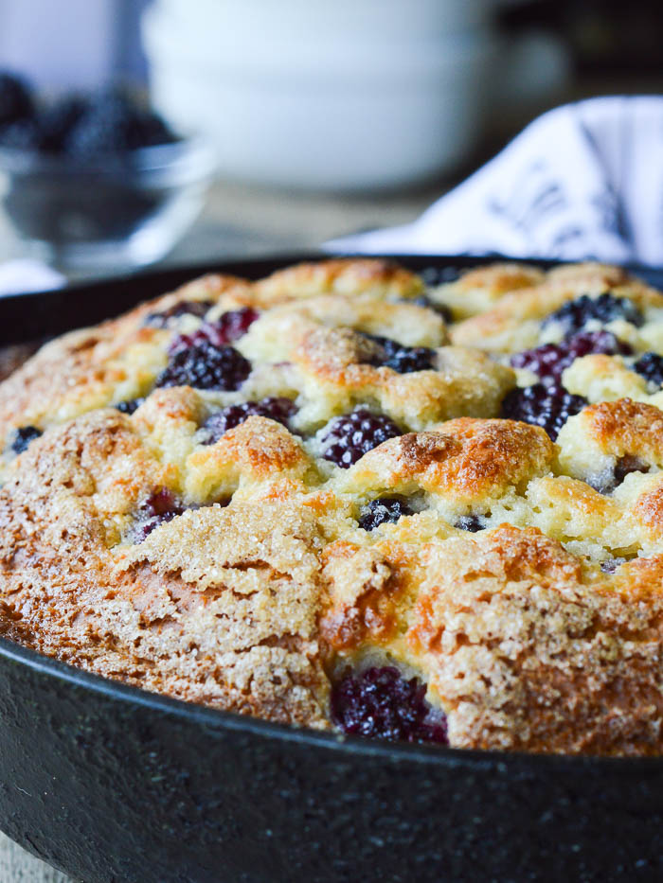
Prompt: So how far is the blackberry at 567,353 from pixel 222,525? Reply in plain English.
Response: I'd say 9.4 cm.

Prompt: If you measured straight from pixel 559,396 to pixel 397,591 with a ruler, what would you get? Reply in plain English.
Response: Roughly 6.9 cm in a straight line.

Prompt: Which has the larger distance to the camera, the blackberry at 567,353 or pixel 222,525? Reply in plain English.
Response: That would be the blackberry at 567,353.

